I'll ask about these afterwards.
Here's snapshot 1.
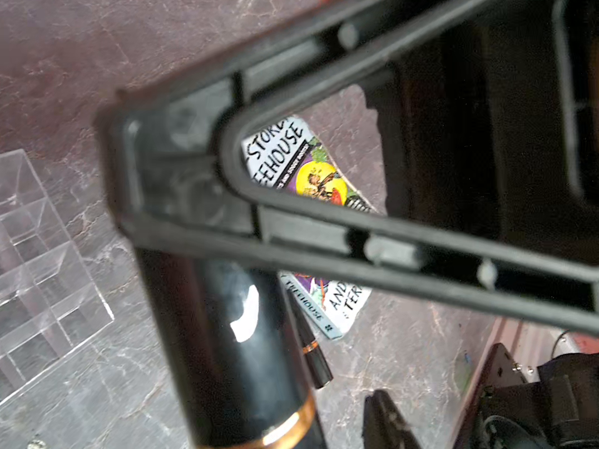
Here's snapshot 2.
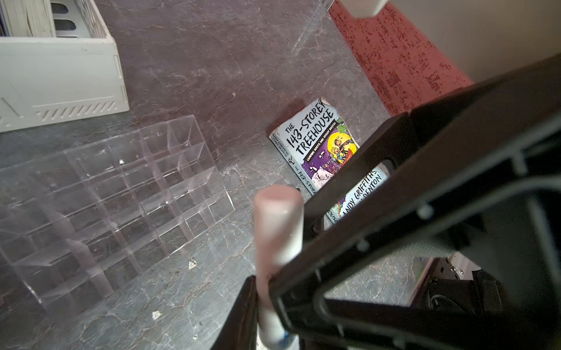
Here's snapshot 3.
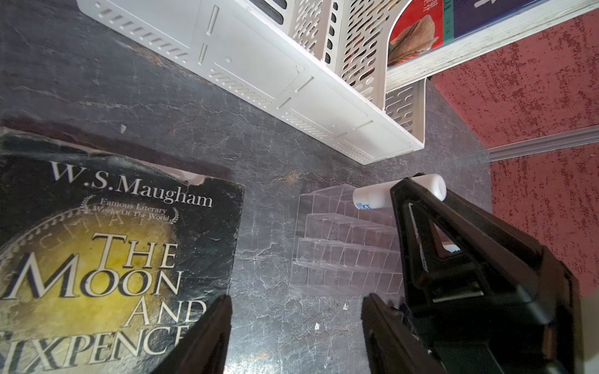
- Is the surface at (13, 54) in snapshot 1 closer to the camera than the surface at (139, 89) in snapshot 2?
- No.
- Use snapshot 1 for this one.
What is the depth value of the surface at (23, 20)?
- Roughly 30.7 centimeters.
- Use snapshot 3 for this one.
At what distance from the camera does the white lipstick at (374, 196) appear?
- Roughly 17.1 centimeters.
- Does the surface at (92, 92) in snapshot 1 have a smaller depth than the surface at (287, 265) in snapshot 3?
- No.
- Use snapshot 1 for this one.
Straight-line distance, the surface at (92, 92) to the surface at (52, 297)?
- Roughly 16.7 centimeters.
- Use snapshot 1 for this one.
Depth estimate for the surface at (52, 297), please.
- Roughly 24.8 centimeters.
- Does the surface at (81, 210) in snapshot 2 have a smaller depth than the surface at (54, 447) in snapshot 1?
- Yes.
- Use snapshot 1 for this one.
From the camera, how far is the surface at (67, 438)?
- Roughly 22.7 centimeters.
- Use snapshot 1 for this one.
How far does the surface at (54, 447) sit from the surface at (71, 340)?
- Roughly 5.4 centimeters.
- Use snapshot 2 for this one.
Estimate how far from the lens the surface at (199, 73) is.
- Roughly 30.4 centimeters.
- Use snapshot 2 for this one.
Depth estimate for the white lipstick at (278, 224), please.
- Roughly 6.7 centimeters.
